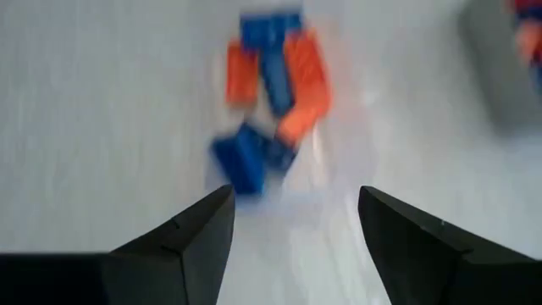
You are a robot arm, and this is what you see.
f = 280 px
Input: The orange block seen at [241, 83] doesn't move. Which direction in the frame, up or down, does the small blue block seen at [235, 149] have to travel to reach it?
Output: up
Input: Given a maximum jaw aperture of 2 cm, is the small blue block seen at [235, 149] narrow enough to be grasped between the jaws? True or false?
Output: false
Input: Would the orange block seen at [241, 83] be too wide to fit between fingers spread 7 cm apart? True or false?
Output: false
